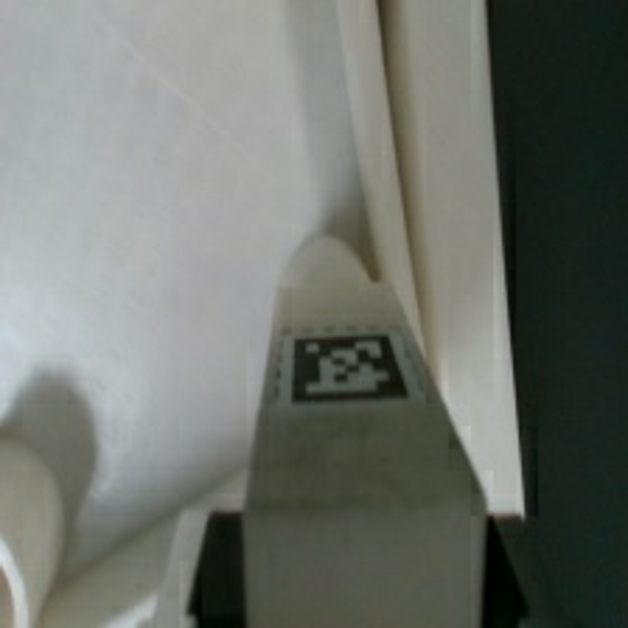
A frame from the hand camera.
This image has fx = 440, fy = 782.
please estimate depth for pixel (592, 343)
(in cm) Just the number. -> 16.0
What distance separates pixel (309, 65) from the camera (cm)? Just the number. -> 13.7
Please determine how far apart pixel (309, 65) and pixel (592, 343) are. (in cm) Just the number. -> 11.5
